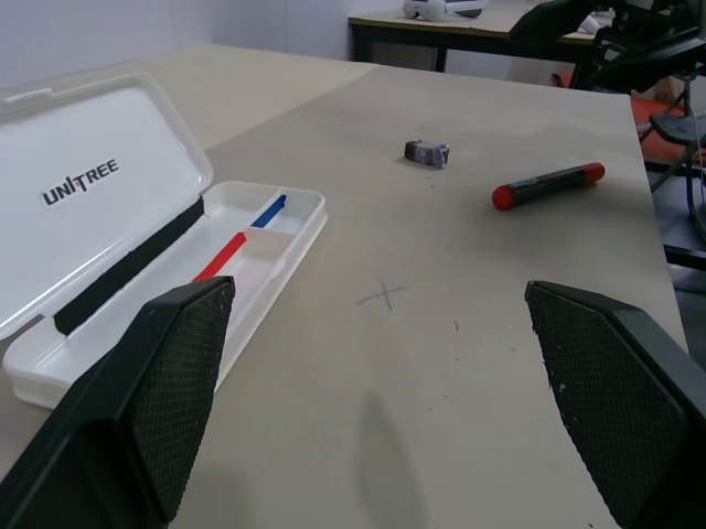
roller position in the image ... Not in view
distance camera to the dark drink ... No dark drink in this image
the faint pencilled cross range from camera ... 24 cm
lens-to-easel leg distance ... Not in this picture
